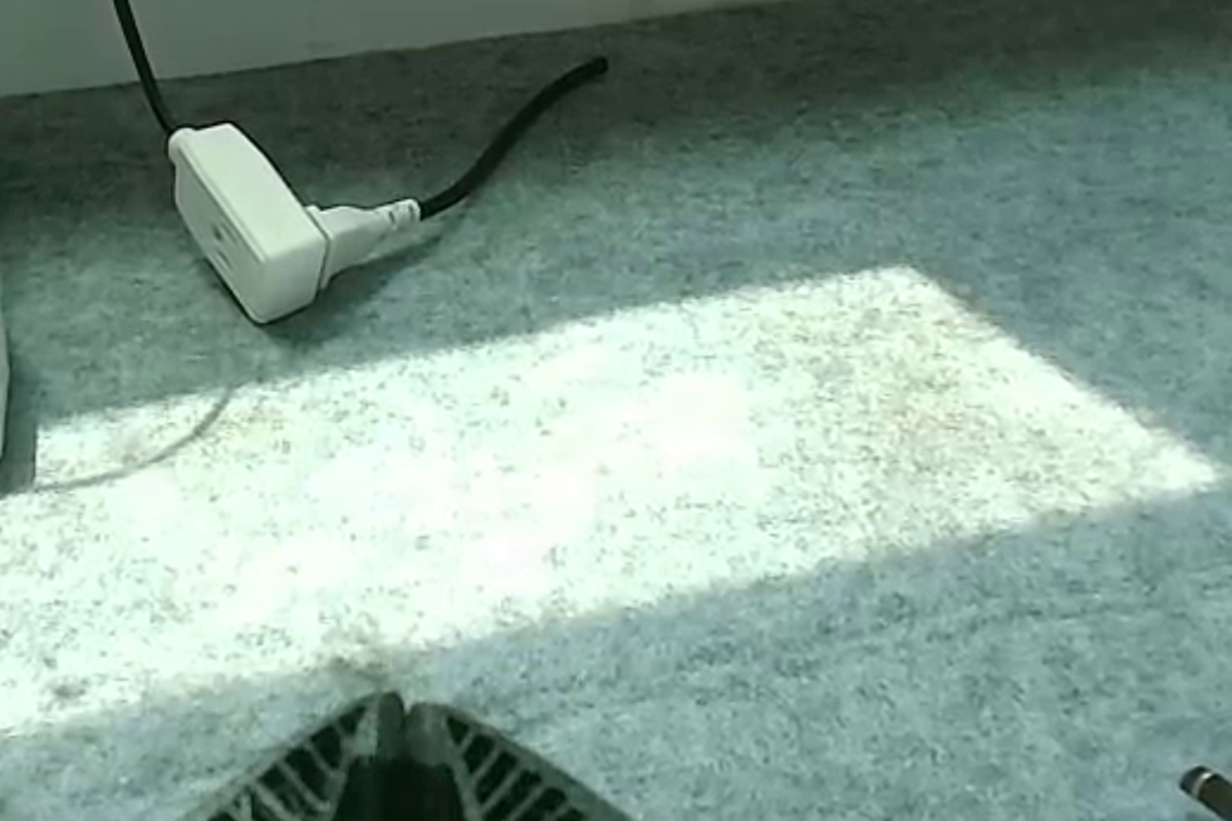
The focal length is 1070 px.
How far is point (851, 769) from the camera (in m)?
0.209
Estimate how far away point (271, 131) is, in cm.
37.5
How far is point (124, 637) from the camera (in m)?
0.231
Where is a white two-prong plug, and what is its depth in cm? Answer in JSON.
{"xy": [274, 247], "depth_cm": 28.2}
